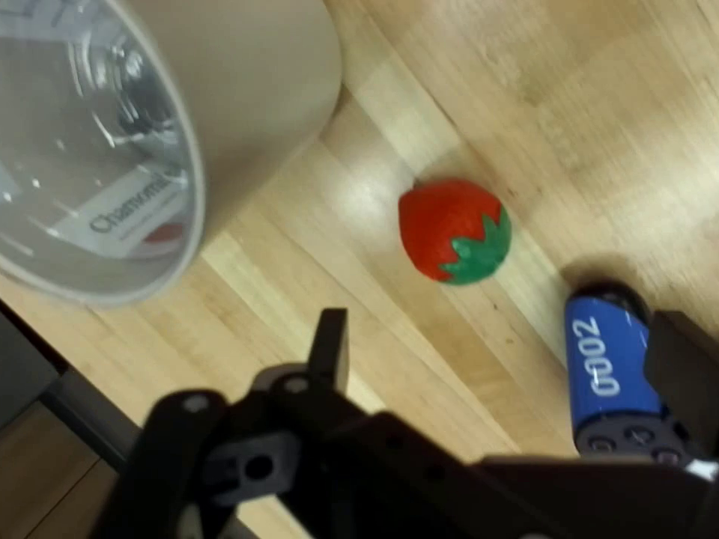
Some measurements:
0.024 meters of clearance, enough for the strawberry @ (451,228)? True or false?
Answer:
false
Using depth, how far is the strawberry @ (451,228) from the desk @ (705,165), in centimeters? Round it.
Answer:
10 centimeters
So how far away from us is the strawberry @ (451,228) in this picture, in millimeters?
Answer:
210 millimeters
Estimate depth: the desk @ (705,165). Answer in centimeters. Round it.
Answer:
21 centimeters
